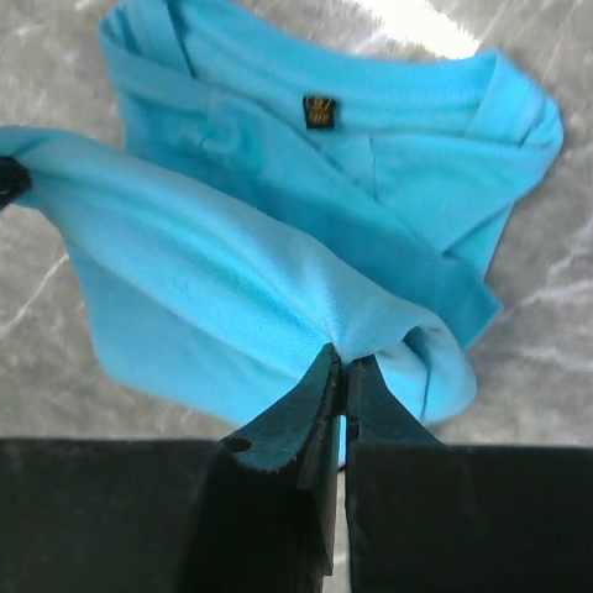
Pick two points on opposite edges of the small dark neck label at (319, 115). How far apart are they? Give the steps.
True size ≈ 1.5 cm
Endpoints: (319, 96), (319, 129)
Size in the image = 129 - 96 = 33 px
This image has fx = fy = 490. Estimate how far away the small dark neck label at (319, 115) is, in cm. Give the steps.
Depth = focal length · true size / size in the image = 490 · 1.5 / 33 = 22.3 cm
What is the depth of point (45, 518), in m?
0.03
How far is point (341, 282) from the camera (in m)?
0.15
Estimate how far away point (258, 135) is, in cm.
23.9
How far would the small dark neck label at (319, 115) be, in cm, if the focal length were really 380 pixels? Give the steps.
Depth = focal length · true size / size in the image = 380 · 1.5 / 33 = 17.3 cm
